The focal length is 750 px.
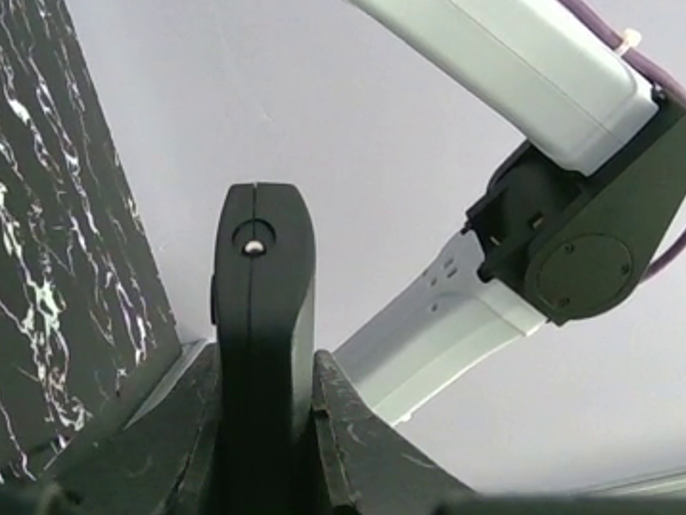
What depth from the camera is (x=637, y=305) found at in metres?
0.826

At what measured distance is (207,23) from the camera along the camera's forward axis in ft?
2.561

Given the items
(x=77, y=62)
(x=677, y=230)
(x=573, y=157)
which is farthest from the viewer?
(x=677, y=230)

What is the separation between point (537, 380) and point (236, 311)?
2.633 feet

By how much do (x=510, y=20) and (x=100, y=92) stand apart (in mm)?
518

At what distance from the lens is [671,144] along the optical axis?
1.217 ft

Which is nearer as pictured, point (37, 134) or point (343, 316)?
point (37, 134)

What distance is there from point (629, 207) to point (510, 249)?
6.2 centimetres

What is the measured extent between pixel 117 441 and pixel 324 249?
0.739m

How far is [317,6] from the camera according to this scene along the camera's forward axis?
77.3 cm

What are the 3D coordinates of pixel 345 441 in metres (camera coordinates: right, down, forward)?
(0.000, 0.024, 0.098)

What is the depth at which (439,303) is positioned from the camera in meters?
0.449

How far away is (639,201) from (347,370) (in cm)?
20.0

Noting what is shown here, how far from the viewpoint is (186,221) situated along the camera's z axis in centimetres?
82.9

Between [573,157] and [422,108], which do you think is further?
[422,108]

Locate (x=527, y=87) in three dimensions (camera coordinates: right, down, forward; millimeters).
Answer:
(88, -81, 367)

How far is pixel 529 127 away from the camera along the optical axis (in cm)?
38.0

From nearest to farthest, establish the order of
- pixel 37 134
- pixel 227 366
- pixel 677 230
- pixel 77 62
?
1. pixel 227 366
2. pixel 37 134
3. pixel 77 62
4. pixel 677 230

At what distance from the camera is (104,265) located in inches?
24.96

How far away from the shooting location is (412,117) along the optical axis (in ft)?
2.606

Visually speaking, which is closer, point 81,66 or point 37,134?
point 37,134

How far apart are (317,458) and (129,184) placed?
719mm

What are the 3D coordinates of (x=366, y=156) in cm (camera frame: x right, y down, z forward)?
(2.4, -10.8, 80.6)
